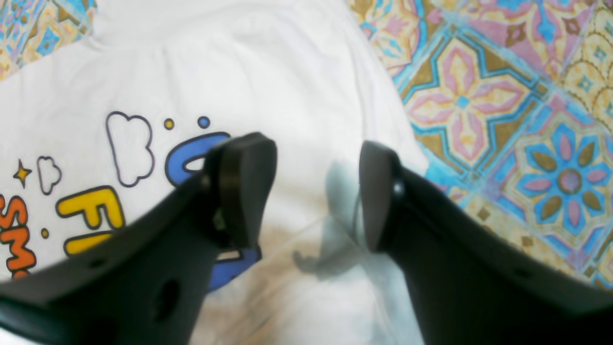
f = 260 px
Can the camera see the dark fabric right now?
no

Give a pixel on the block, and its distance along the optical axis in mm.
I can't find the block in this picture.

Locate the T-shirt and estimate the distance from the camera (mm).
(239, 72), 220 mm

